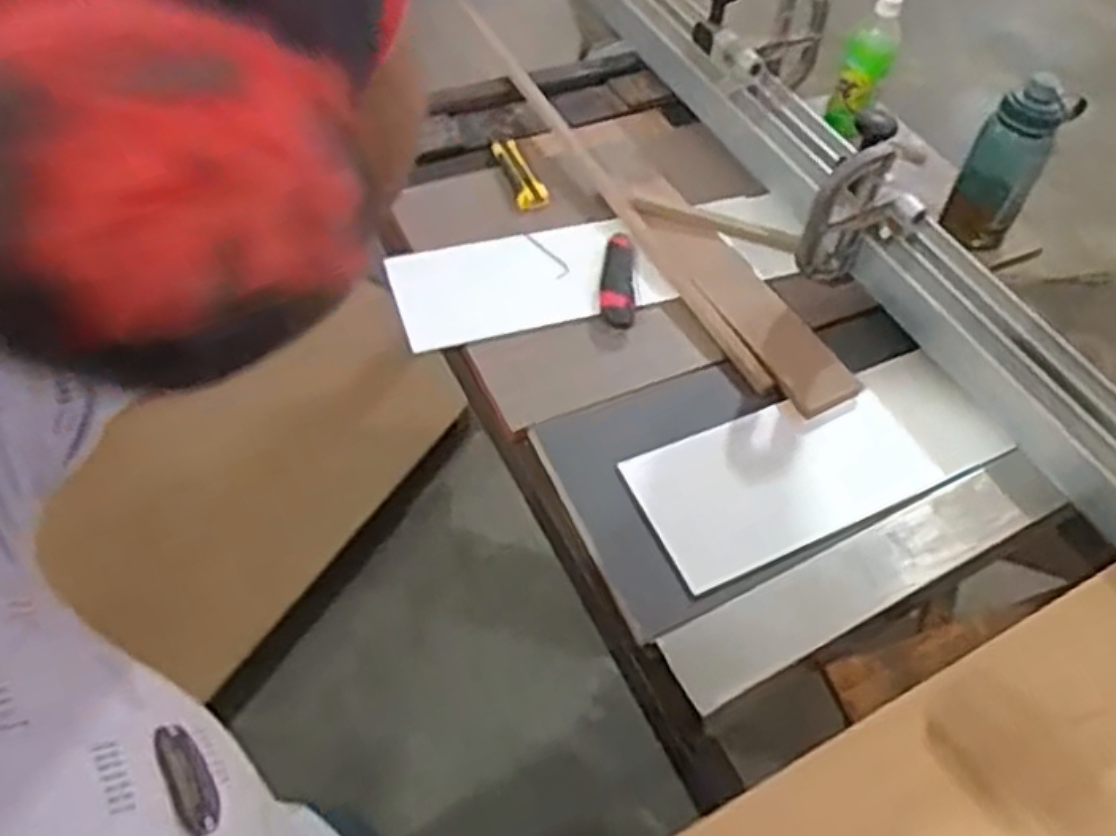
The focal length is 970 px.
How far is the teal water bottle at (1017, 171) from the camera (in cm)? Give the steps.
Edges: (1057, 79), (957, 240)
True span parallel to the image plane ≈ 23.4 cm
Span in pixels = √((1057 - 957)² + (240 - 79)²) = 190 px
Distance from the camera = focal length · true span / span in pixels = 970 · 23.4 / 190 = 119.5 cm
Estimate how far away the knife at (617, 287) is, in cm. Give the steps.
Edges: (615, 233), (618, 330)
True span parallel to the image plane ≈ 11.3 cm
Span in pixels = √((618 - 615)² + (330 - 233)²) = 97 px
Distance from the camera = focal length · true span / span in pixels = 970 · 11.3 / 97 = 113.0 cm
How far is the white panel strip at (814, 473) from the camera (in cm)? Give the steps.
Edges: (653, 534), (968, 400)
True span parallel to the image plane ≈ 34.5 cm
Span in pixels = √((968 - 653)² + (534 - 400)²) = 342 px
Distance from the camera = focal length · true span / span in pixels = 970 · 34.5 / 342 = 97.9 cm
